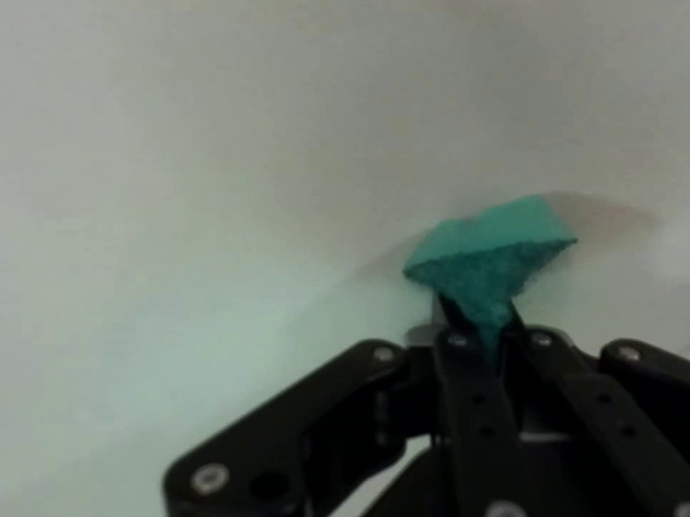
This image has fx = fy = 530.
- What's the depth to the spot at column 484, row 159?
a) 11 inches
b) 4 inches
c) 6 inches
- c
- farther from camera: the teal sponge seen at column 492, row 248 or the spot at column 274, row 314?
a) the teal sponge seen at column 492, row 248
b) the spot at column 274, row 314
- b
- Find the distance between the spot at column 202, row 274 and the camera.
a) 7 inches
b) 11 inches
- a
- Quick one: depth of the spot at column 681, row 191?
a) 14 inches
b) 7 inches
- b
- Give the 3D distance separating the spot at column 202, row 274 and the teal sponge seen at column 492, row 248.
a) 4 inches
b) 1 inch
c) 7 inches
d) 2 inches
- a
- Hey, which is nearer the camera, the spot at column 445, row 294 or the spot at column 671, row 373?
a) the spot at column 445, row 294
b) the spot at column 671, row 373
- b
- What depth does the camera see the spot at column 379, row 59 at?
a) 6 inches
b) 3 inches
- a
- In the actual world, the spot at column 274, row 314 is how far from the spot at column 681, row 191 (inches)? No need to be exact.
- 5 inches
